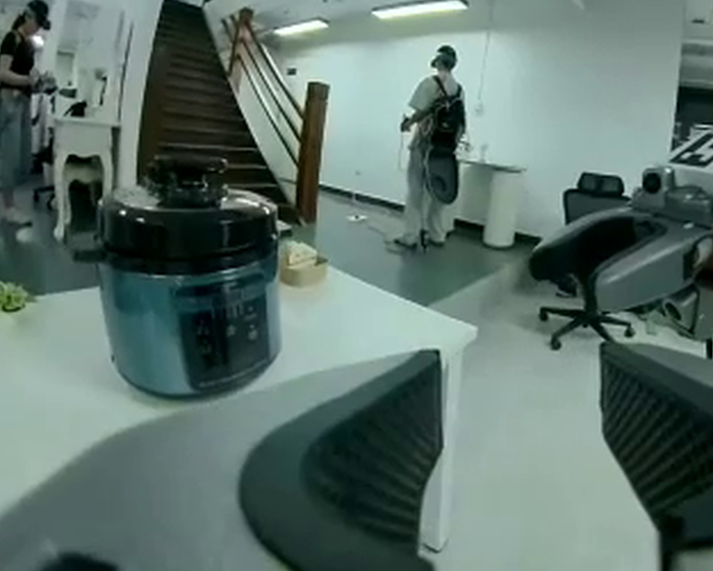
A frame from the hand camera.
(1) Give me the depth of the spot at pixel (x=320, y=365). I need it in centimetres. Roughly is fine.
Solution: Around 59 cm.
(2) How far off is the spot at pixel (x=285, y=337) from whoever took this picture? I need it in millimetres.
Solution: It's roughly 666 mm from the lens.
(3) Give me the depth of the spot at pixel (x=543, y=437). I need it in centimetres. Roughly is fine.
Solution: Close to 135 cm.
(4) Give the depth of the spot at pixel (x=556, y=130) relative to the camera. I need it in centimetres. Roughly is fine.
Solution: That's 247 cm.
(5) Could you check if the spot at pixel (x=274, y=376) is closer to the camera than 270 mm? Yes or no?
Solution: no
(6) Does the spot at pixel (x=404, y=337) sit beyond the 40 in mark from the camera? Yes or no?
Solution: no
